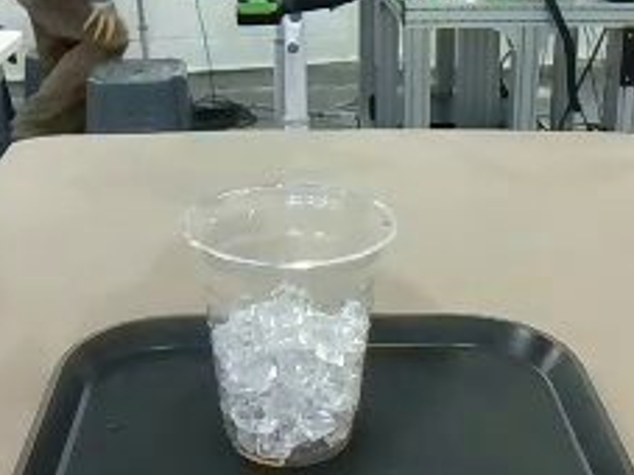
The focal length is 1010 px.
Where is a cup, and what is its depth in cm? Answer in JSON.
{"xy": [280, 392], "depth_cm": 42.0}
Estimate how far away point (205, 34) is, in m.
3.57
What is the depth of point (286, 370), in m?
0.41
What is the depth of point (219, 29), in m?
3.56
